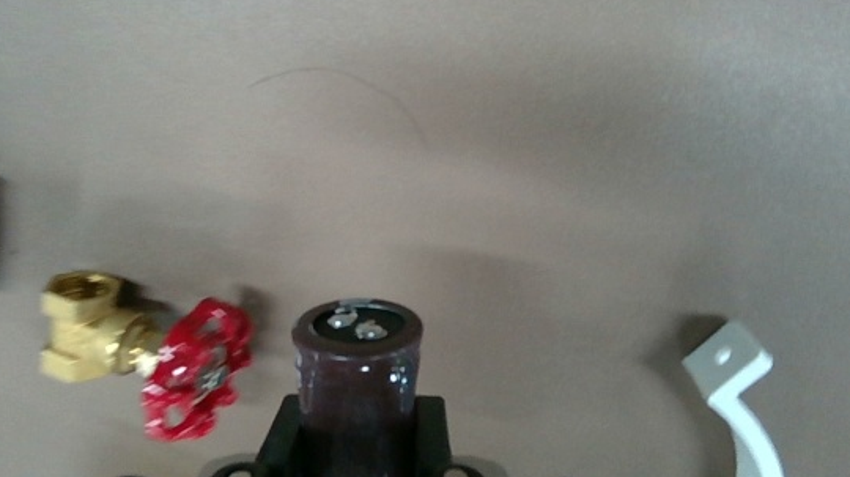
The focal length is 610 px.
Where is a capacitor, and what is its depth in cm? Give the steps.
Location: (358, 345)
Endpoints: (306, 440), (413, 440)
Span in pixels = 413 - 306 = 107 px
Real span ~ 2.4 cm
Distance from the camera = focal length * real span / span in pixels = 610 * 2.4 / 107 = 13.7 cm
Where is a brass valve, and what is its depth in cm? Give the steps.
Location: (99, 337)
Endpoints: (100, 377), (104, 274)
Span in pixels = sqrt((104 - 100)**2 + (377 - 274)**2) = 103 px
Real span ~ 3.8 cm
Distance from the camera = focal length * real span / span in pixels = 610 * 3.8 / 103 = 22.5 cm
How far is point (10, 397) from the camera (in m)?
0.253
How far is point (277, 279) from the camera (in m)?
0.232
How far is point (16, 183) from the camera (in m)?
0.224
